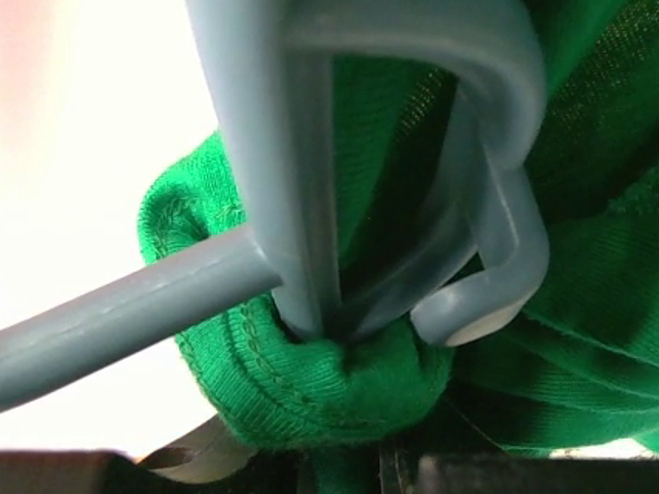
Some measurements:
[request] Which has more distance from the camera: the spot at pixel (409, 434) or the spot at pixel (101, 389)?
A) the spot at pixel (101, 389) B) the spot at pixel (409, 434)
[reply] A
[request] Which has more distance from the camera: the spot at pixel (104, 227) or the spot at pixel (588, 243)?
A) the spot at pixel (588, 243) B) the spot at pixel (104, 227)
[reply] B
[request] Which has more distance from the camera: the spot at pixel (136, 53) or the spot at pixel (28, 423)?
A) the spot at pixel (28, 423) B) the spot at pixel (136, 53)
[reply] A
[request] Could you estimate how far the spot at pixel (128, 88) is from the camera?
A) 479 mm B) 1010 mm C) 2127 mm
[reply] A
